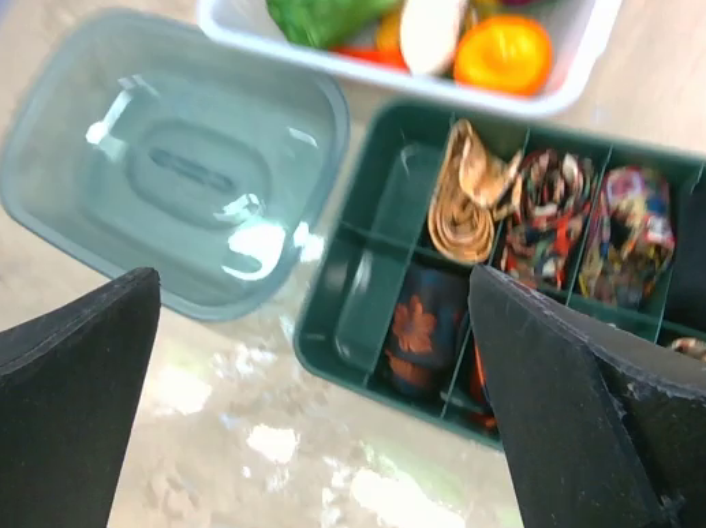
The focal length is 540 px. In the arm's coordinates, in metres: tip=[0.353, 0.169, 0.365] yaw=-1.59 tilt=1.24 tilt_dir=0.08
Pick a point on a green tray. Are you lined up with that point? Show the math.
Green tray: at (380, 238)
Where the gripper would land if it went straight down: (416, 357)
Offset right in the image ≈ -0.025 m
Offset up in the image ≈ 0.098 m
Image right, in the arm's axes = (cos(yaw), sin(yaw)) = (cos(-1.59), sin(-1.59)) = (-0.019, -1.000)
Image up, in the arm's axes = (-sin(yaw), cos(yaw)) = (1.000, -0.019)
Move = offset right × image right + offset up × image up = -0.025 × (-0.019, -1.000) + 0.098 × (1.000, -0.019) = (0.098, 0.023) m
Goal = tip + move = (0.353, 0.169) + (0.098, 0.023) = (0.451, 0.192) m
Distance to move = √(0.098² + 0.023²) = 0.101 m
Lined up (within 0.02 m)? 0.101 ≥ 0.02, so no
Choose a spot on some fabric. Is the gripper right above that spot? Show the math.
Fabric: at (628, 246)
Where the gripper would land if it went straight down: (416, 357)
Offset right in the image ≈ 0.152 m
Offset up in the image ≈ 0.071 m
Image right, in the arm's axes = (cos(yaw), sin(yaw)) = (cos(-1.59), sin(-1.59)) = (-0.019, -1.000)
Image up, in the arm's axes = (-sin(yaw), cos(yaw)) = (1.000, -0.019)
Move = offset right × image right + offset up × image up = 0.152 × (-0.019, -1.000) + 0.071 × (1.000, -0.019) = (0.068, -0.153) m
Goal = tip + move = (0.353, 0.169) + (0.068, -0.153) = (0.421, 0.016) m
Distance to move = √(0.068² + (-0.153)²) = 0.167 m
Lined up (within 0.02 m)? 0.167 ≥ 0.02, so no
